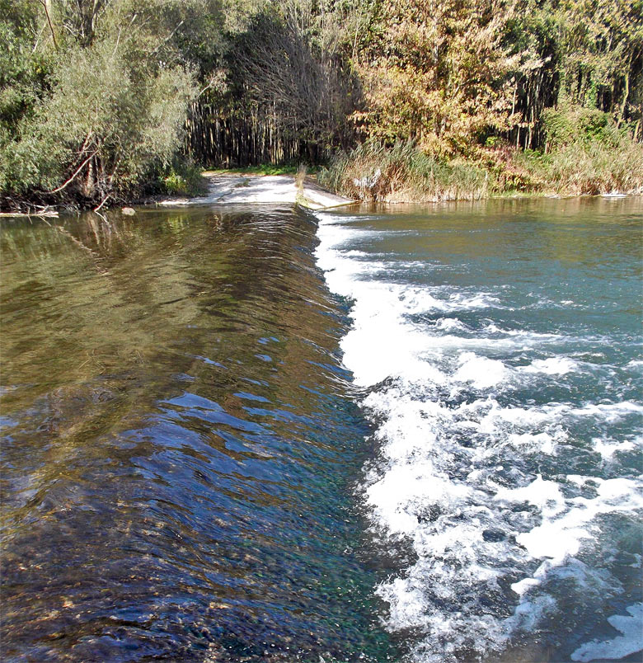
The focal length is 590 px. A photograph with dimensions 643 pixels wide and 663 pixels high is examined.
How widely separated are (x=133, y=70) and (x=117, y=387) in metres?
16.2

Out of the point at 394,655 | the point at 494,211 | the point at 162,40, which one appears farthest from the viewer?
the point at 162,40

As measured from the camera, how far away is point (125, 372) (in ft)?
17.2

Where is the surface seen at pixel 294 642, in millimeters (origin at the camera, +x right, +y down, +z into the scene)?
(-118, 1373, 2625)

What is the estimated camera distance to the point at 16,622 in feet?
8.15

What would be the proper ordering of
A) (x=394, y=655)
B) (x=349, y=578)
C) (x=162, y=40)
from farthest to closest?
(x=162, y=40)
(x=349, y=578)
(x=394, y=655)

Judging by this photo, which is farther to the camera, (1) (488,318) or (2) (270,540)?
(1) (488,318)

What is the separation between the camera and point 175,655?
94.9 inches

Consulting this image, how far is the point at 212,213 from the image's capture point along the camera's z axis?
17.0m

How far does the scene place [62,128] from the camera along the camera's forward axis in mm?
16031

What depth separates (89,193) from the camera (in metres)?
18.5

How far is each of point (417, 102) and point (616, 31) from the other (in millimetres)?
12607

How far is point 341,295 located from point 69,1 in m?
17.5

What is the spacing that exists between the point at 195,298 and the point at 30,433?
12.2ft

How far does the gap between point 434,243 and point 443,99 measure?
13226mm

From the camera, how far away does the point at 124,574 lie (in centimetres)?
281

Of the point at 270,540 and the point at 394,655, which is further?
the point at 270,540

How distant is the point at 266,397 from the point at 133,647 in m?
2.74

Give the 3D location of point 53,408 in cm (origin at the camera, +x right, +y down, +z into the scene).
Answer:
(-207, 59, 458)

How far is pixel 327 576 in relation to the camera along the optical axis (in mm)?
3180

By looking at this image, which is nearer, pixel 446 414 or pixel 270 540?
pixel 270 540

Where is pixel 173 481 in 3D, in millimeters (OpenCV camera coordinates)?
(-900, 910, 3619)

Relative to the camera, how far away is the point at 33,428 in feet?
14.0
